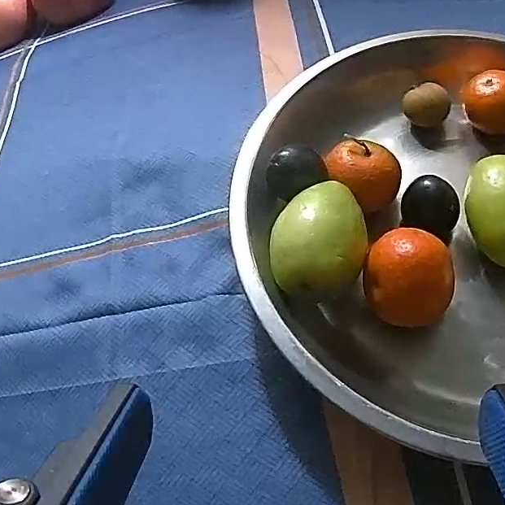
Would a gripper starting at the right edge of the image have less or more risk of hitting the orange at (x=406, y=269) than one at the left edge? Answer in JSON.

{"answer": "more"}

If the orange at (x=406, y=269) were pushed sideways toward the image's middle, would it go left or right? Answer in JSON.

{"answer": "left"}

